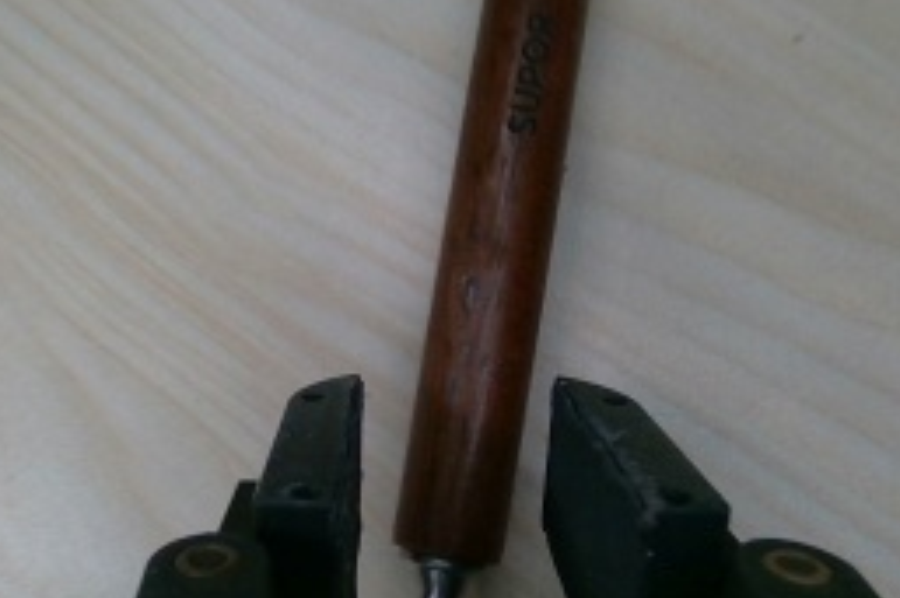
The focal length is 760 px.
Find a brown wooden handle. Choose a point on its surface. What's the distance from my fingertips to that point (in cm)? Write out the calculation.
Where the fingertips would meet: pixel (440, 425), depth ~ 11.2 cm
Brown wooden handle: pixel (520, 110), depth ~ 12.3 cm
Forward = object depth - fingertip depth = 12.3 - 11.2 = 1.1 cm
Right of the fingertips ~ 1.4 cm
Down from the fingertips ~ -5.0 cm
Straight-line distance = sqrt(forward**2 + right**2 + down**2) = sqrt(1.1**2 + 1.4**2 + (-5.0)**2) = 5.3 cm
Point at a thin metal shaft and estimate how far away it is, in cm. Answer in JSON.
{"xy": [439, 571], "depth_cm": 11.8}
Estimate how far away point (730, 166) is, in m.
0.136
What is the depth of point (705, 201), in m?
0.135
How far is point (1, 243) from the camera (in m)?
0.143
